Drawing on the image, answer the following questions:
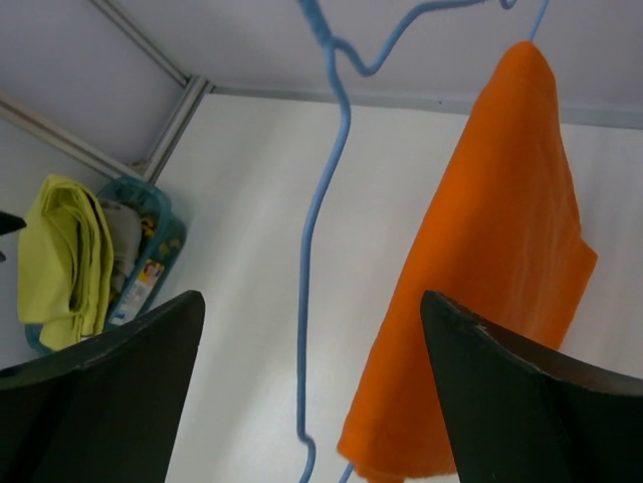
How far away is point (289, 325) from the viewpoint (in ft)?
1.914

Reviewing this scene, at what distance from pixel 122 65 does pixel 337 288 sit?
67.9 centimetres

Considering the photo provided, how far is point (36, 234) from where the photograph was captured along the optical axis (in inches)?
25.46

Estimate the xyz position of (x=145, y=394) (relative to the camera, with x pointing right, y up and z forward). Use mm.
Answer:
(-44, -38, 98)

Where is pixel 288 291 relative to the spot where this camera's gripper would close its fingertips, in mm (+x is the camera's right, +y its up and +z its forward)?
(-46, -51, 458)

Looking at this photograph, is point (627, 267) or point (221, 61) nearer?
point (627, 267)

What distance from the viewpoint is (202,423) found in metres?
0.589

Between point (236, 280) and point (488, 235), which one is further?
point (236, 280)

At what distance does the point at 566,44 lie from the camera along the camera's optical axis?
1.455ft

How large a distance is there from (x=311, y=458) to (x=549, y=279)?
0.349m

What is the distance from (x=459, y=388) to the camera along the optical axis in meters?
0.111

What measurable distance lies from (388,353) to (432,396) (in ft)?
0.124

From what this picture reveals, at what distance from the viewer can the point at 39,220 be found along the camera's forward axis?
2.029 feet

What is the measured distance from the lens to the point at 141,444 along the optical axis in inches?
3.79

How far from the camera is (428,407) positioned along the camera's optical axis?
0.714 ft

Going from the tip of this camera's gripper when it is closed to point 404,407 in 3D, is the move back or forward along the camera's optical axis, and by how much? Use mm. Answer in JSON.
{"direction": "forward", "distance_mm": 59}

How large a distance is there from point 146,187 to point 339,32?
0.446 m

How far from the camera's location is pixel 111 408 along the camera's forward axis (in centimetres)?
8.3

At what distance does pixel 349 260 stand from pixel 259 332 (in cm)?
17.7

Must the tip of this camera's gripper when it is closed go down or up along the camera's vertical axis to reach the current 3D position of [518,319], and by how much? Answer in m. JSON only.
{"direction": "down", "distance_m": 0.032}

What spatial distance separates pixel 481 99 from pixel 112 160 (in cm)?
77.7

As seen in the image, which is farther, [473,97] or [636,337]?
[473,97]

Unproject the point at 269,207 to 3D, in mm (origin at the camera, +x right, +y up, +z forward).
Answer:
(-90, 65, 689)

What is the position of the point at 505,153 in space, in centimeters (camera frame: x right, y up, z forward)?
(11.0, 5.4, 23.3)

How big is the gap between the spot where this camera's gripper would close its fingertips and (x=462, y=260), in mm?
111

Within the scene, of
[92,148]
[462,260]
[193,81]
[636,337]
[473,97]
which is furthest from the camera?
[193,81]

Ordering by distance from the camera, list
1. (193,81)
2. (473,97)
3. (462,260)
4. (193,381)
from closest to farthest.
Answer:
1. (462,260)
2. (473,97)
3. (193,381)
4. (193,81)
